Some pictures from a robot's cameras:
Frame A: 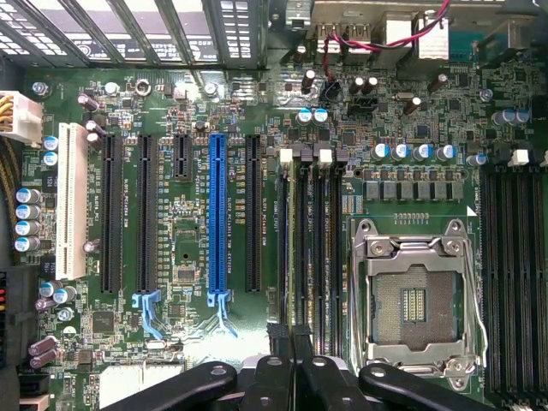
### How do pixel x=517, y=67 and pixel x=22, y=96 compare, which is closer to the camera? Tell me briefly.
Pixel x=22, y=96, I think.

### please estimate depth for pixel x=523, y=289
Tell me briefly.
203 millimeters, roughly.

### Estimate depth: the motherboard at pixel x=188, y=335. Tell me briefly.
That's 195 millimeters.

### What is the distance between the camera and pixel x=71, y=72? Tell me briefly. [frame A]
About 199 millimeters.

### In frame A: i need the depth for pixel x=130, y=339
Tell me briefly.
Depth: 194 millimeters.

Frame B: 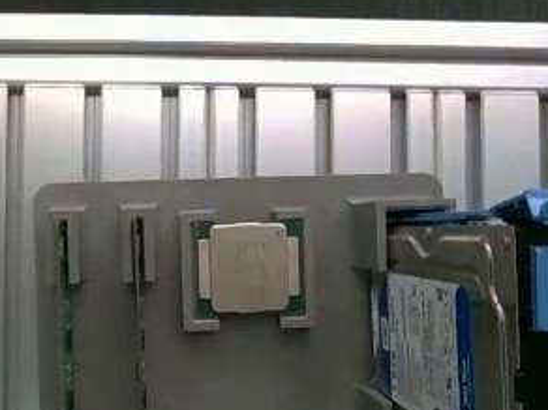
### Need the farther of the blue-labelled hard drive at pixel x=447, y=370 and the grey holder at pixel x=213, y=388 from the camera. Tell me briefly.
I'd go with the grey holder.

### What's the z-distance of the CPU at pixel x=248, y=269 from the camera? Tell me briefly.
Looks like 362 millimeters.

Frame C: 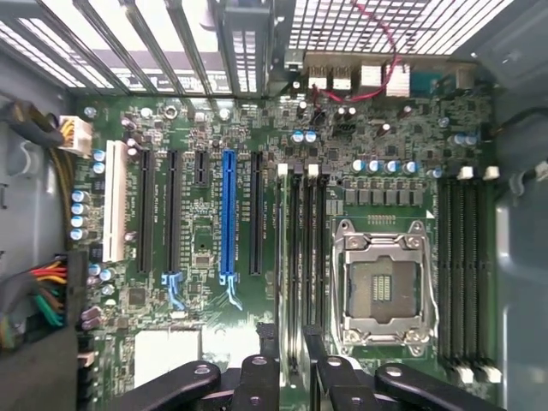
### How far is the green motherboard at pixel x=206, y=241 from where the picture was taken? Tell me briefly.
Roughly 252 millimeters from the viewpoint.

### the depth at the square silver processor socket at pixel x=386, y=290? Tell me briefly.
253 millimeters.

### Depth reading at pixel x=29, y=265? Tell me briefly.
212 millimeters.

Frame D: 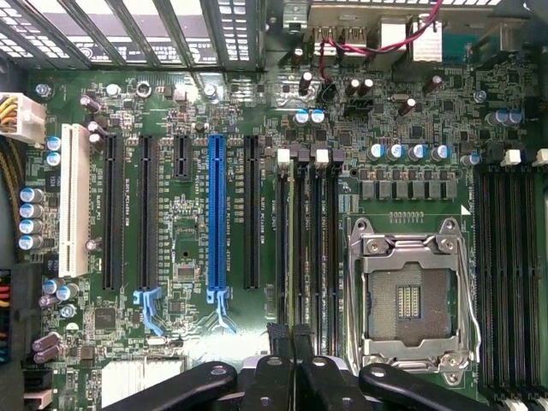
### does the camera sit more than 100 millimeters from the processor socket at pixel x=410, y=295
Yes.

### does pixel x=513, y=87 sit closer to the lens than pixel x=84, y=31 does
No.

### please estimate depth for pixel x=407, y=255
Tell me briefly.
Its depth is about 202 millimeters.

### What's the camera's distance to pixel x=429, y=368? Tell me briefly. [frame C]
Estimated at 254 millimeters.

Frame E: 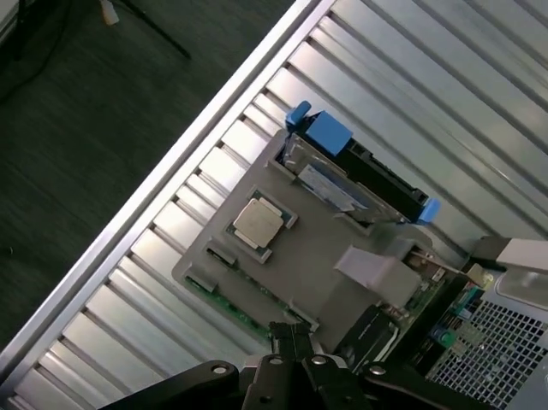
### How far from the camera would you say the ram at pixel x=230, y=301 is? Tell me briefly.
I'd say 368 millimeters.

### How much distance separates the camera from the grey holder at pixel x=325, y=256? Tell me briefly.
Close to 373 millimeters.

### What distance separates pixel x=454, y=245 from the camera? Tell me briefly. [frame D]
Approximately 205 millimeters.

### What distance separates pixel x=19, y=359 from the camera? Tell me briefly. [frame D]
177 millimeters, roughly.

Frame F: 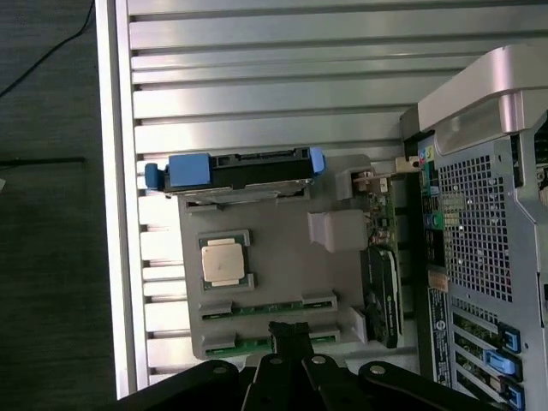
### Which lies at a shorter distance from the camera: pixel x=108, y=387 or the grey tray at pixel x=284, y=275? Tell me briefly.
Pretty sure it's the grey tray at pixel x=284, y=275.

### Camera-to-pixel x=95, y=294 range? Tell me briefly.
The camera is 1193 millimeters from pixel x=95, y=294.

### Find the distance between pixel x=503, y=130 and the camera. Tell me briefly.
Its depth is about 231 millimeters.

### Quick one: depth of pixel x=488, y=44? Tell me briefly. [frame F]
Pixel x=488, y=44 sits about 392 millimeters away.

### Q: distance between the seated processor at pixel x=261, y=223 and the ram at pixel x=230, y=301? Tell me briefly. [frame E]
They're about 92 millimeters apart.

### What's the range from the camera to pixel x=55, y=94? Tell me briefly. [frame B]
Close to 370 millimeters.

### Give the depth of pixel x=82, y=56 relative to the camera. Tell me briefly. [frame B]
Somewhere near 375 millimeters.

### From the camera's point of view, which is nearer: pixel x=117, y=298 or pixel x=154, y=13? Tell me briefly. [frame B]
Closer: pixel x=117, y=298

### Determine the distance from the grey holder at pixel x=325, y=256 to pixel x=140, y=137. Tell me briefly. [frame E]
My estimate is 1047 millimeters.

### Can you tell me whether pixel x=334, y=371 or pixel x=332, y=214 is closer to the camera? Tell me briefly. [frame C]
Pixel x=334, y=371.

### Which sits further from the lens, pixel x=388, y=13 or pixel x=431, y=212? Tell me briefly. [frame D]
Pixel x=431, y=212.

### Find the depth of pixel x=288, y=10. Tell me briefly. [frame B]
1257 millimeters, roughly.

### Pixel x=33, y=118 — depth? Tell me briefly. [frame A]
It's about 185 millimeters away.

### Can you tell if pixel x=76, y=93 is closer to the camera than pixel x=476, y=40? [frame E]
No.

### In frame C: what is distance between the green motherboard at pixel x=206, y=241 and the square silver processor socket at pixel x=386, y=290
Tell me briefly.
Looks like 140 millimeters.

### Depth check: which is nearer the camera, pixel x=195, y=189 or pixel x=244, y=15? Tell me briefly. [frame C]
It looks like pixel x=244, y=15 is nearer.

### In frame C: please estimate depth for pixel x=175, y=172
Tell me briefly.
The depth is 244 millimeters.

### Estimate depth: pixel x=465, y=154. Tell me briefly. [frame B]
I'd say 408 millimeters.

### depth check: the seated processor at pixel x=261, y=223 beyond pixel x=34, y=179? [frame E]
No.

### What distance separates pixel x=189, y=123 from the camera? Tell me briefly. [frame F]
381 millimeters.

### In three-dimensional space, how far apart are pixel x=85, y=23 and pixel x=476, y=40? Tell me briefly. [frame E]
Best guess: 1355 millimeters.

